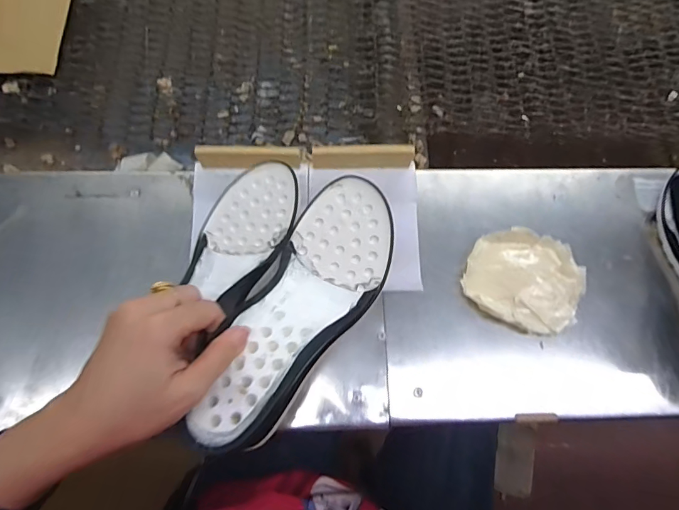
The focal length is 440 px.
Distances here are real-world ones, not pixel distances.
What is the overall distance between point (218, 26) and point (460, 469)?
650 millimetres

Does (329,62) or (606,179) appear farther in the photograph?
(329,62)

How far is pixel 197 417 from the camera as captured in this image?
296 millimetres

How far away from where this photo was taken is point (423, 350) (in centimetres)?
43.4

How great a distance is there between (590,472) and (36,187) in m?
1.296

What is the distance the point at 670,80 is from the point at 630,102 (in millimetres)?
72

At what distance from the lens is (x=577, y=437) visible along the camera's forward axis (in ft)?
3.664

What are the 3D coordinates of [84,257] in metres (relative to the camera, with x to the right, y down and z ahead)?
(-0.263, 0.002, 0.456)

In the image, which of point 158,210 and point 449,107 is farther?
point 449,107

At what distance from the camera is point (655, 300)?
0.459m

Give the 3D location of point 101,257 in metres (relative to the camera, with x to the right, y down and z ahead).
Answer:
(-0.245, 0.002, 0.455)

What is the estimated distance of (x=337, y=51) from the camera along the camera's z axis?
578 millimetres

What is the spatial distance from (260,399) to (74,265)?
280 millimetres

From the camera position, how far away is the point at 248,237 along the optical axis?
405 mm

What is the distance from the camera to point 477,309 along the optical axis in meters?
0.437

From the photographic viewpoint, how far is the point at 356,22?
591 mm

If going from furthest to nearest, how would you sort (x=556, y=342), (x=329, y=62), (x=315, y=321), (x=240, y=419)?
(x=329, y=62) → (x=556, y=342) → (x=315, y=321) → (x=240, y=419)

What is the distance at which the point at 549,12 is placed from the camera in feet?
2.022

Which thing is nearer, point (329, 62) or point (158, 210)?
point (158, 210)

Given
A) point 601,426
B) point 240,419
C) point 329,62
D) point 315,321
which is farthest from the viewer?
point 601,426

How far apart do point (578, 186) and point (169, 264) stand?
451 millimetres

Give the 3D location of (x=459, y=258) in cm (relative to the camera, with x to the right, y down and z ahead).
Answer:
(12.4, 0.4, 45.6)

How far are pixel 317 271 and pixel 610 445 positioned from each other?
1.115 meters
